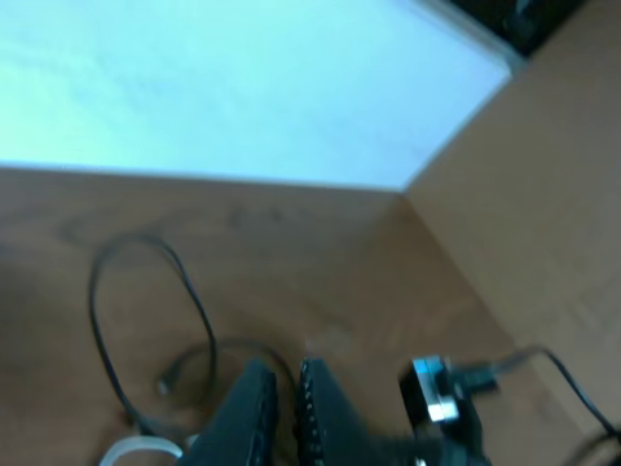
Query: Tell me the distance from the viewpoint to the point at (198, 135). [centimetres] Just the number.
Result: 59.0
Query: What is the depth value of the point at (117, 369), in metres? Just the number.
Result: 0.401
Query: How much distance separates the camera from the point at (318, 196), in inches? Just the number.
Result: 33.1
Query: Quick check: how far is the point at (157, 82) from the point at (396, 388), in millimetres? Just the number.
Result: 518
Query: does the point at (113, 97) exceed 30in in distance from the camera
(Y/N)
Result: N.
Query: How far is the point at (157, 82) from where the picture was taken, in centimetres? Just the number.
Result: 49.1
